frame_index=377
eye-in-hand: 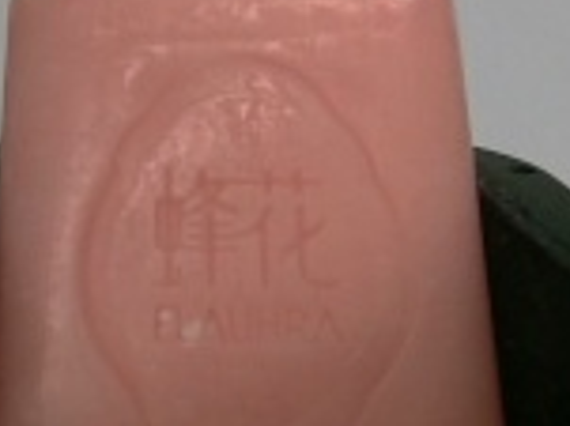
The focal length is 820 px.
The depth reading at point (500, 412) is 8.7 cm.
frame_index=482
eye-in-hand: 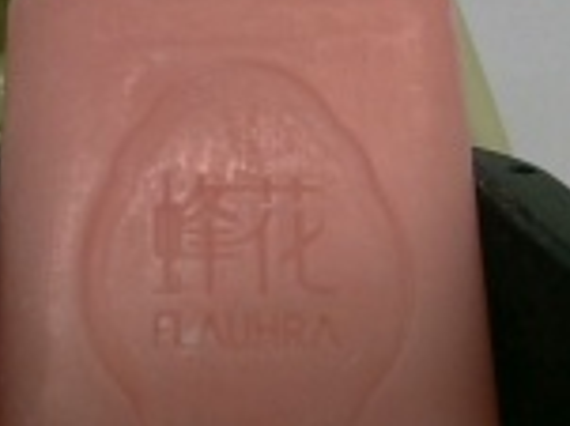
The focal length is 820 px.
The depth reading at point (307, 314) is 7.9 cm.
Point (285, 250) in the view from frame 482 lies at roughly 8.0 cm from the camera.
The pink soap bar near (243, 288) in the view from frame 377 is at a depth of 7.9 cm.
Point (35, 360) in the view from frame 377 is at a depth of 7.6 cm.
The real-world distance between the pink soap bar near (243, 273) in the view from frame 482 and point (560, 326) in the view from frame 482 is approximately 2.9 cm.
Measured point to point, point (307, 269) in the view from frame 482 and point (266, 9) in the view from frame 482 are 2.8 cm apart.
